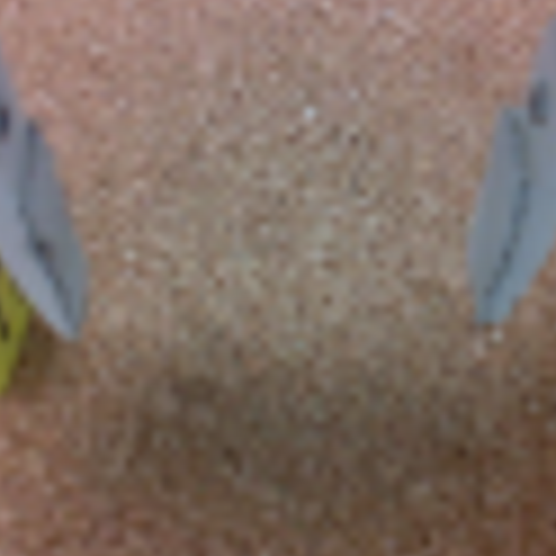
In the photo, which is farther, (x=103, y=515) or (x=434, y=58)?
(x=434, y=58)

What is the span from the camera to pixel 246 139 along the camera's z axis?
27.4 cm

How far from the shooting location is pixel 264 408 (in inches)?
8.52

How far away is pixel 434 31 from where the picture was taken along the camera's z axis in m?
0.303

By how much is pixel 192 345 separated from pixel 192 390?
0.013m

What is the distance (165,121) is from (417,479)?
0.438 feet

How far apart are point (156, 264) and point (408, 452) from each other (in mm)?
82

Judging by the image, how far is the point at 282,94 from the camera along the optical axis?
28.6cm

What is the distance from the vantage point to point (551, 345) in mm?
224

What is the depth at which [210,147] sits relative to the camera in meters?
0.272

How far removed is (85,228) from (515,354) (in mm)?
116

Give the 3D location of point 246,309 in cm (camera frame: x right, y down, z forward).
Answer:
(-0.8, 0.8, 23.4)

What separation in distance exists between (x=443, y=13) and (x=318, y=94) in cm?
5.8

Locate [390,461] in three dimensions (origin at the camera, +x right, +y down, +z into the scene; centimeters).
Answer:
(2.5, 4.0, 20.7)

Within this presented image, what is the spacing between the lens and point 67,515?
201 millimetres

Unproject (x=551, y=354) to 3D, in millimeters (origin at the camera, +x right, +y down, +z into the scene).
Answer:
(65, 18, 223)

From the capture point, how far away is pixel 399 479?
0.668ft

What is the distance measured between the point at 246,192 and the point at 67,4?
10.8cm

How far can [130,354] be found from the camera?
0.227 metres

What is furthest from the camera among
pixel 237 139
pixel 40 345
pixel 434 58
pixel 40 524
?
pixel 434 58

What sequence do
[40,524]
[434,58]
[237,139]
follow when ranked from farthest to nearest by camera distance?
[434,58] > [237,139] > [40,524]

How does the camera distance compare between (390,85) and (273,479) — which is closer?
(273,479)

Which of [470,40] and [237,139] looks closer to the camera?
[237,139]
